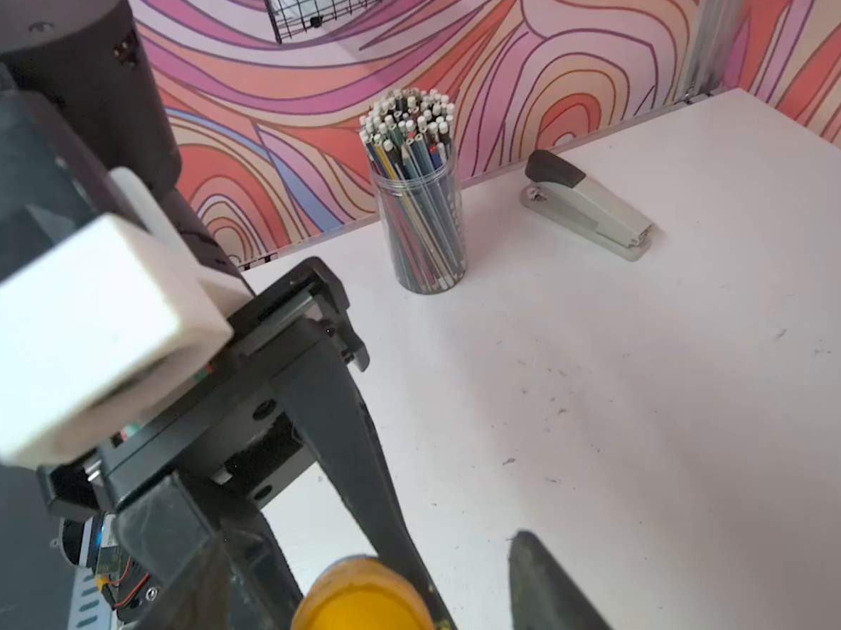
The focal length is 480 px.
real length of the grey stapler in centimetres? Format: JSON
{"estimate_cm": 14.5}
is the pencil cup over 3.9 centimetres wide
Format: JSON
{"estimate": true}
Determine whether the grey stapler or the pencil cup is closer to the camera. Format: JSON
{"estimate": "pencil cup"}
